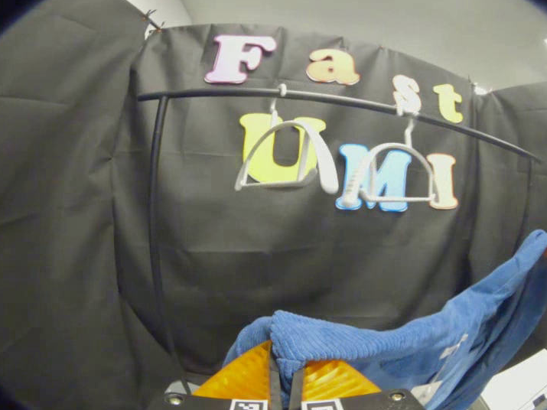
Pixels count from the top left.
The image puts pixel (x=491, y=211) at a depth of 81.4 cm.
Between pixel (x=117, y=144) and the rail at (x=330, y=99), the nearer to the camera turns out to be the rail at (x=330, y=99).
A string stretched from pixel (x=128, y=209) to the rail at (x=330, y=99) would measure 81.9 cm.
